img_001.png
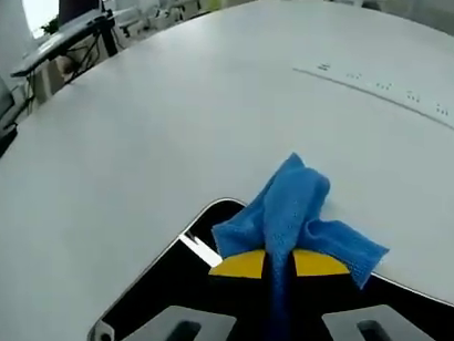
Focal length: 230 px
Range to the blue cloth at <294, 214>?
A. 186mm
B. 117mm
B
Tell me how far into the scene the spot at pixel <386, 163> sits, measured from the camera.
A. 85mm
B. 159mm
B
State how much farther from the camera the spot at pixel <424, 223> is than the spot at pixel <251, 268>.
27mm
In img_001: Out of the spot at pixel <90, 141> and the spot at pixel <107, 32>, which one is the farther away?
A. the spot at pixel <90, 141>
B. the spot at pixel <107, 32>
B
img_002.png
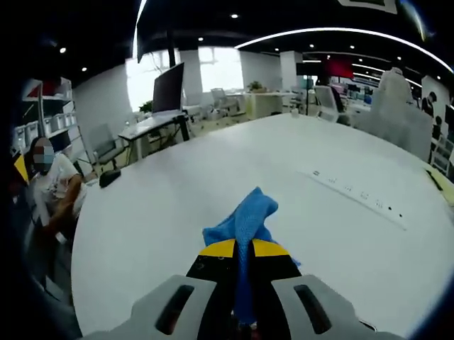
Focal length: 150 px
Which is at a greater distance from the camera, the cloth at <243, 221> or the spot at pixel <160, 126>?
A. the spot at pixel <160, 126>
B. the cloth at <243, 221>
A
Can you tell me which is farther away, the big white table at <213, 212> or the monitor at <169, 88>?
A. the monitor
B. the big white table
A
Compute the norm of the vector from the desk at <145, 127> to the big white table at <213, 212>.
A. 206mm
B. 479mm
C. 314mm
B
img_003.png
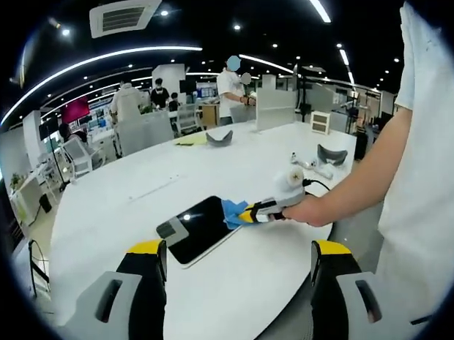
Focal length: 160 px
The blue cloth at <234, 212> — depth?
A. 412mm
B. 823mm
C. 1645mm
A
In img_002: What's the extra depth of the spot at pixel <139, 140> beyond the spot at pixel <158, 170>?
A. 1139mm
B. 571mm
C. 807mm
A
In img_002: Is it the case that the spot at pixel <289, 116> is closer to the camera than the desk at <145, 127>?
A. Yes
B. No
B
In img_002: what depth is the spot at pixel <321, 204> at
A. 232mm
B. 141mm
A
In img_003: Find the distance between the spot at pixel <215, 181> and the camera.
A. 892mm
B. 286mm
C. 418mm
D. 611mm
D
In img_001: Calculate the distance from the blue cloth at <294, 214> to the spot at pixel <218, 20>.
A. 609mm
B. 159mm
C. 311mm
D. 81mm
A
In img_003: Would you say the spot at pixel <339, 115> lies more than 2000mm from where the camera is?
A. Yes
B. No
A
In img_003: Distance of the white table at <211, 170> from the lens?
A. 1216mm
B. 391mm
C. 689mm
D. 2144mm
C
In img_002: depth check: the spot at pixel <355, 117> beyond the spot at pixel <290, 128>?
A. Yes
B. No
A
